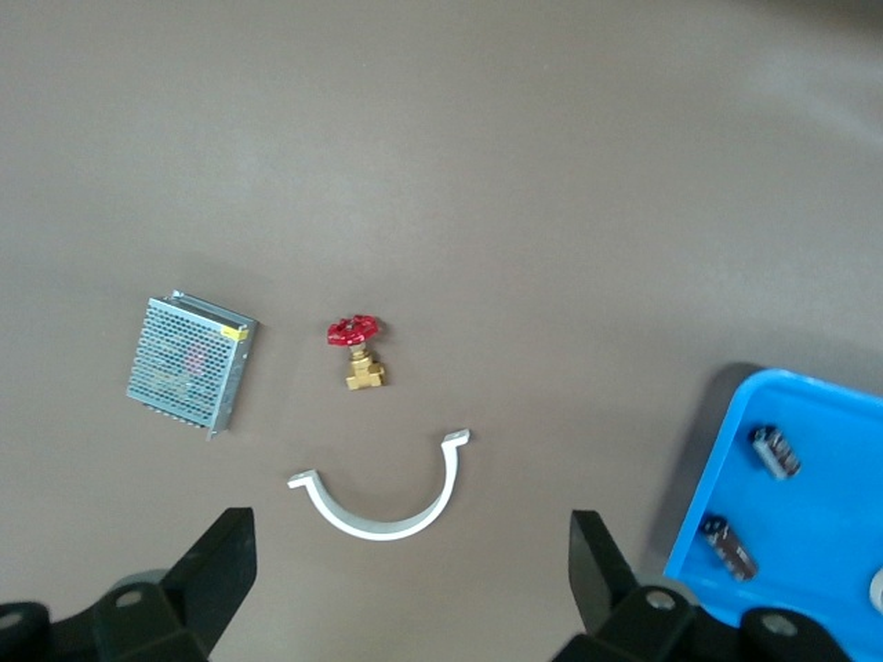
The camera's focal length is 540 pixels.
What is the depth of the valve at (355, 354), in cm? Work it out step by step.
True size ≈ 7.2 cm
Endpoints: (351, 318), (360, 388)
Apparent size = sqrt((360 - 351)^2 + (388 - 318)^2) = 71 px
Distance = focal length * true size / apparent size = 540 * 7.2 / 71 = 54.8 cm
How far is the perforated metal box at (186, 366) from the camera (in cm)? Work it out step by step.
True size ≈ 12.7 cm
Endpoints: (172, 417), (206, 302)
Apparent size = sqrt((206 - 172)^2 + (417 - 302)^2) = 120 px
Distance = focal length * true size / apparent size = 540 * 12.7 / 120 = 57.1 cm
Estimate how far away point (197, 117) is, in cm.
54.2
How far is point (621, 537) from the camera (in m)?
0.565
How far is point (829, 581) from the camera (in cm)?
54.7
